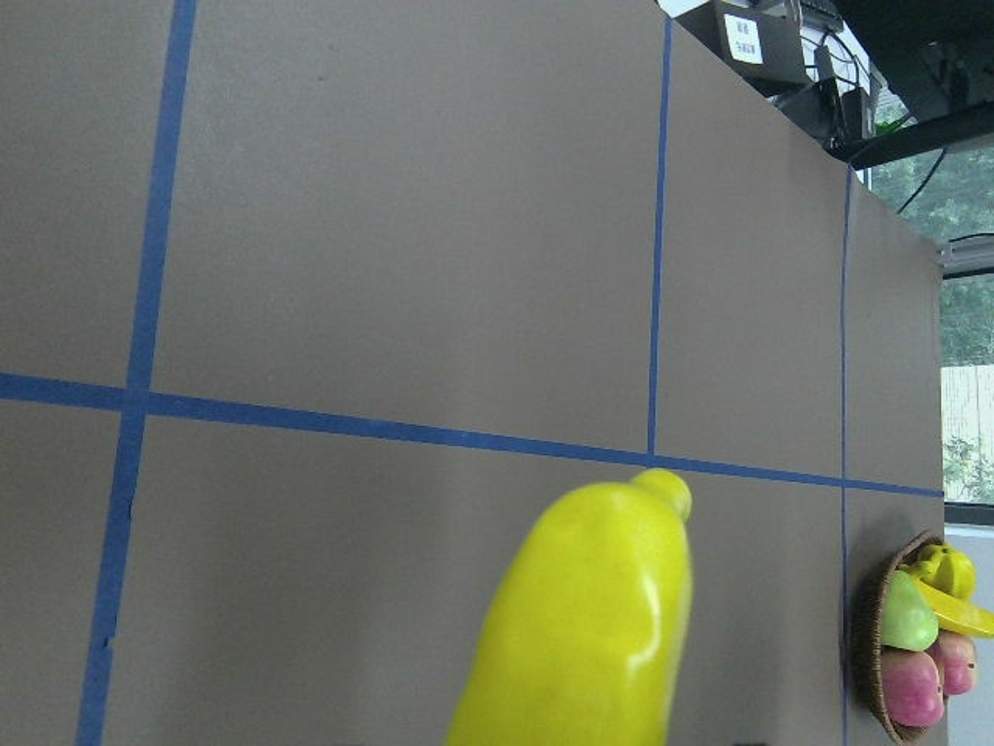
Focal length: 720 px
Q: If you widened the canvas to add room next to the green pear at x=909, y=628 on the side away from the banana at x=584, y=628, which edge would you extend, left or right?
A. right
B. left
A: A. right
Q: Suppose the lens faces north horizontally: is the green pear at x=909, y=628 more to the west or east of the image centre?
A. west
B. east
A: B. east
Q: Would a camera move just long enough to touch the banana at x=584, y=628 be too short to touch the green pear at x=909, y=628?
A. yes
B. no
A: A. yes
